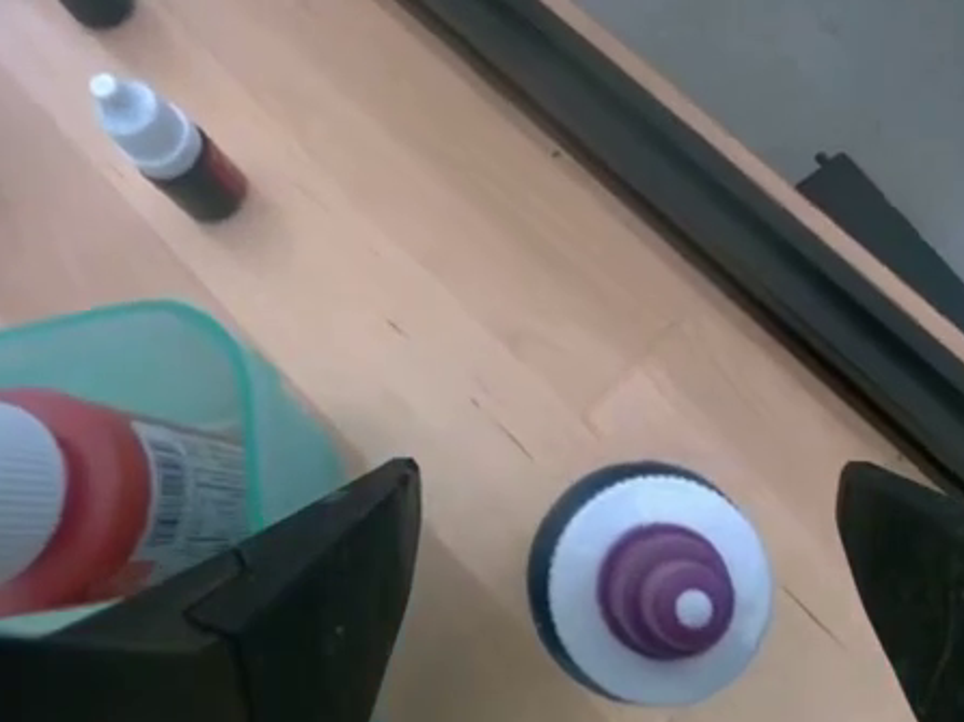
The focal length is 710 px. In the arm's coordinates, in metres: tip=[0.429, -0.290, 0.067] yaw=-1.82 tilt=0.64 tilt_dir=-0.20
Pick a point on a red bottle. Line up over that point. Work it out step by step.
Red bottle: pixel (44, 507)
Where the gripper would land: (640, 507)
Gap right in the image ≈ -0.081 m
Gap up in the image ≈ -0.002 m
Image right, in the arm's axes = (cos(yaw), sin(yaw)) = (cos(-1.82), sin(-1.82)) = (-0.247, -0.969)
Image up, in the arm's axes = (-sin(yaw), cos(yaw)) = (0.969, -0.247)
Move = gap right × image right + gap up × image up = -0.081 × (-0.247, -0.969) + (-0.002) × (0.969, -0.247) = (0.018, 0.079) m
Target = tip + move = (0.429, -0.290) + (0.018, 0.079) = (0.447, -0.211) m
Length of the move = √(0.018² + 0.079²) = 0.081 m
Lined up before moving (within 0.02 m)? 0.081 ≥ 0.02, so no
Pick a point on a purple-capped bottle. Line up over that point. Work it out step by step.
Purple-capped bottle: pixel (654, 587)
Where the gripper would land: (640, 507)
Gap right in the image ≈ 0.000 m
Gap up in the image ≈ -0.011 m
Image right, in the arm's axes = (cos(yaw), sin(yaw)) = (cos(-1.82), sin(-1.82)) = (-0.247, -0.969)
Image up, in the arm's axes = (-sin(yaw), cos(yaw)) = (0.969, -0.247)
Move = gap right × image right + gap up × image up = 0.000 × (-0.247, -0.969) + (-0.011) × (0.969, -0.247) = (-0.011, 0.003) m
Target = tip + move = (0.429, -0.290) + (-0.011, 0.003) = (0.418, -0.287) m
Length of the move = √((-0.011)² + 0.003²) = 0.011 m
Lined up before moving (within 0.02 m)? 0.011 < 0.02, so yes
